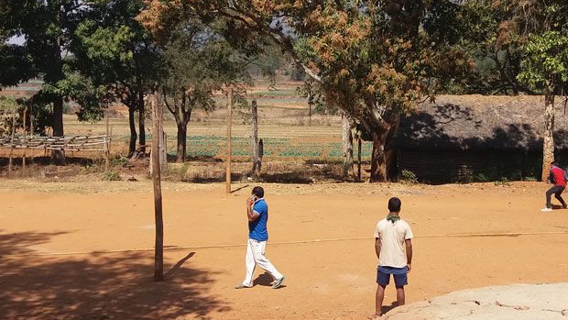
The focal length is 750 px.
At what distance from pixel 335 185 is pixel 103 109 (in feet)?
58.5

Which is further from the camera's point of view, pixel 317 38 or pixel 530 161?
pixel 530 161

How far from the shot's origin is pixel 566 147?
28707 mm

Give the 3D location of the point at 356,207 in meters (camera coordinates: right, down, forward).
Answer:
(2.03, 1.32, 20.85)

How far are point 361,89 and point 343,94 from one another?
0.87 meters

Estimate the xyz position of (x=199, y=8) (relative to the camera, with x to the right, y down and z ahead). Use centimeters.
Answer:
(-265, -477, 2398)

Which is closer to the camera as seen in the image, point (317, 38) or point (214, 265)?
point (214, 265)

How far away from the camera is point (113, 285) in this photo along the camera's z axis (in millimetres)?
12224

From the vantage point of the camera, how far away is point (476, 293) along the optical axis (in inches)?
253

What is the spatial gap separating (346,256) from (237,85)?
2801 cm

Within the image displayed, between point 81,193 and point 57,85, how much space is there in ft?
39.6

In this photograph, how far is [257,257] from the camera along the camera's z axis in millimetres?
11555

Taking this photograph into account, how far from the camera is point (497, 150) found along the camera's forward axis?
2870 centimetres

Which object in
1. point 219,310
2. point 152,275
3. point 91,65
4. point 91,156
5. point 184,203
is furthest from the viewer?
point 91,156

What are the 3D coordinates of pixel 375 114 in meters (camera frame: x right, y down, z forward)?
(3.07, -1.54, 25.14)

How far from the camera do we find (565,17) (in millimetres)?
22721

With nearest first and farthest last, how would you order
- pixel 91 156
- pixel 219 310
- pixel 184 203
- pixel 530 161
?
pixel 219 310 < pixel 184 203 < pixel 530 161 < pixel 91 156

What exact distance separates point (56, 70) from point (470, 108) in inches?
741

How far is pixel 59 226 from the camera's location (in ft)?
59.1

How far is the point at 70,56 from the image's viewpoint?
37848mm

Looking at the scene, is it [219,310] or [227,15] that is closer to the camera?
[219,310]

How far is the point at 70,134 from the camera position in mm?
60752

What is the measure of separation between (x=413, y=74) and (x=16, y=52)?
64.9 ft
